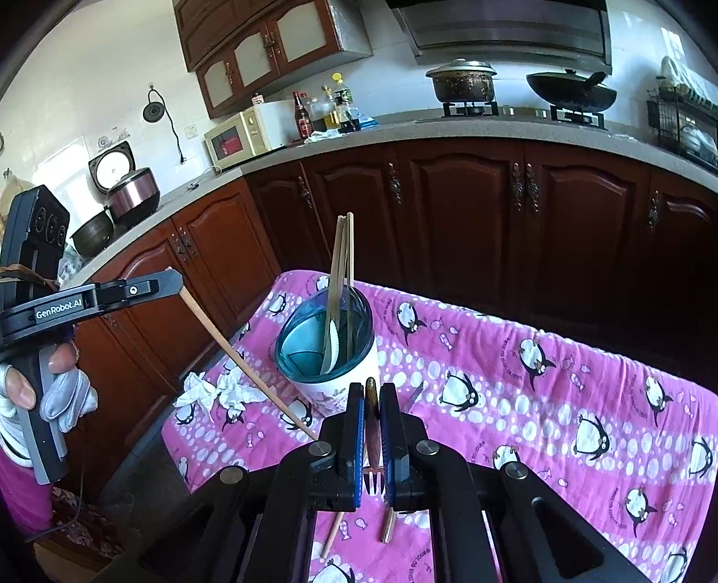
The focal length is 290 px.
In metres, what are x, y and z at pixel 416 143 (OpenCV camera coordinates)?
(0.172, -0.459, 0.780)

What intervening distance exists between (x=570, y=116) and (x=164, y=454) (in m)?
2.084

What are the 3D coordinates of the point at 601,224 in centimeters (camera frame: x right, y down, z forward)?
(69.5, -21.8, 59.0)

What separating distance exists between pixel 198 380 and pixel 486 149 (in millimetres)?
898

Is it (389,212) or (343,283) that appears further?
(389,212)

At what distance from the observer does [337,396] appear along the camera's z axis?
0.964 feet

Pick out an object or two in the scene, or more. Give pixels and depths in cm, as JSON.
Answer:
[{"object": "pink penguin cloth", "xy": [548, 385], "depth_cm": 28.2}, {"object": "small brown-handled fork", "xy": [372, 435], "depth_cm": 10.6}]

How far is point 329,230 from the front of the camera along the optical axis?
1196 millimetres

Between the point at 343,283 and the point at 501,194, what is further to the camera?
the point at 501,194

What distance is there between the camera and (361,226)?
110.0cm

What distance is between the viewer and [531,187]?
670mm

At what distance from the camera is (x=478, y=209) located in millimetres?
809

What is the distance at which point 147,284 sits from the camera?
6.23 inches

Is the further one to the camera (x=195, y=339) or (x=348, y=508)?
(x=195, y=339)

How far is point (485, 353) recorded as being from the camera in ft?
1.123

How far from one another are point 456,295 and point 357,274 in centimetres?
44.4

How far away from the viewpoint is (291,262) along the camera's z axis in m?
1.462

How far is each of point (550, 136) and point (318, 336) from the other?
0.744m
